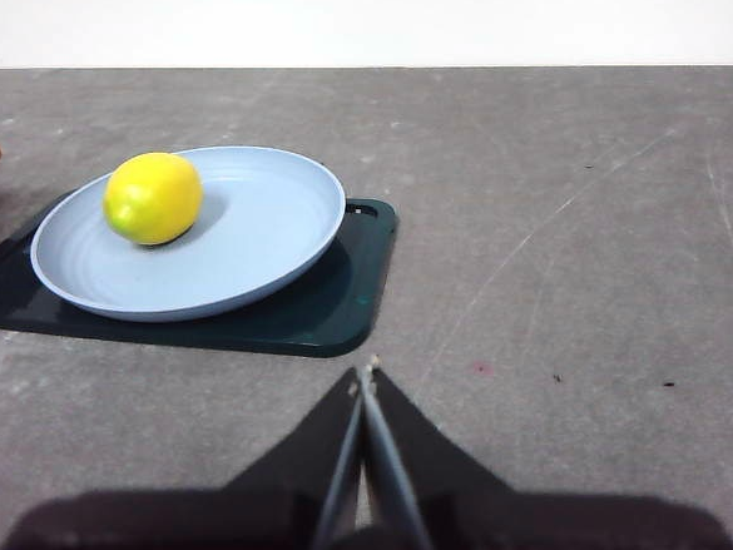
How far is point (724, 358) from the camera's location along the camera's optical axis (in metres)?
0.29

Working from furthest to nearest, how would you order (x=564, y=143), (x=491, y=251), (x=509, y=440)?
(x=564, y=143) > (x=491, y=251) > (x=509, y=440)

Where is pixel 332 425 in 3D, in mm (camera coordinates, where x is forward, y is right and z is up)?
(98, -6, -26)

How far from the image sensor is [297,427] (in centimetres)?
9.8

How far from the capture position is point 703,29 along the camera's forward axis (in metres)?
0.65

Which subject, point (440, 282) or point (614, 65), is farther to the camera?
point (614, 65)

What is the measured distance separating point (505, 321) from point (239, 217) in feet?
0.67

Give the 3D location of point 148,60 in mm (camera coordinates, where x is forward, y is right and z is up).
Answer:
(766, -295, 290)

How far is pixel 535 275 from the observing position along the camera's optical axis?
14.00 inches

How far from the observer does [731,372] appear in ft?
0.93

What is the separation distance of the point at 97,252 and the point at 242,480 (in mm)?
340

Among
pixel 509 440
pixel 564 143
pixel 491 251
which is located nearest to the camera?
pixel 509 440

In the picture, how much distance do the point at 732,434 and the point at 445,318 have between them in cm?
14.5

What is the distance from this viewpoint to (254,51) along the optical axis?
0.74 metres

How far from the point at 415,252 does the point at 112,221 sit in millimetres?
196

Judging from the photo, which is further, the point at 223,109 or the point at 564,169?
the point at 223,109

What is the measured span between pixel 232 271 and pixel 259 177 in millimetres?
112

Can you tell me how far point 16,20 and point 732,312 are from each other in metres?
0.88

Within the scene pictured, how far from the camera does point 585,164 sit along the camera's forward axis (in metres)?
0.47

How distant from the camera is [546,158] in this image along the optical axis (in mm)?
489

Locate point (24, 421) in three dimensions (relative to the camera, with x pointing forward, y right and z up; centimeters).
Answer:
(27.7, -16.7, -7.2)

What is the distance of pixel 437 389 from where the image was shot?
284 mm
